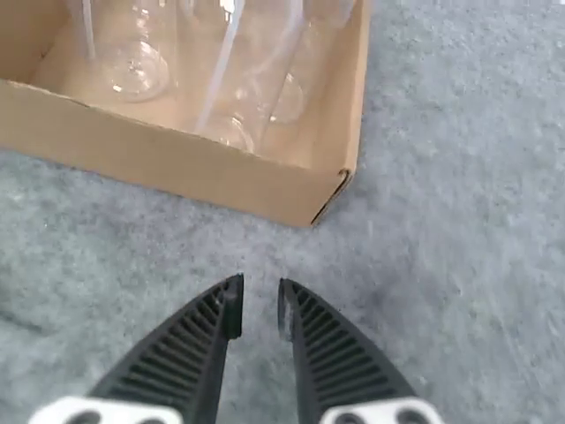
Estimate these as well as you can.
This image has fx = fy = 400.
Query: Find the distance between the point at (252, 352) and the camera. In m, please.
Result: ~0.178 meters
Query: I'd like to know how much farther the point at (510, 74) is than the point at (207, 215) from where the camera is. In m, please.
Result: ~0.094 meters
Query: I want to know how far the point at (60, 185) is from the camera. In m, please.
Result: ~0.187 meters
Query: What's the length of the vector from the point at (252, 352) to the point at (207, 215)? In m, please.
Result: ~0.068 meters
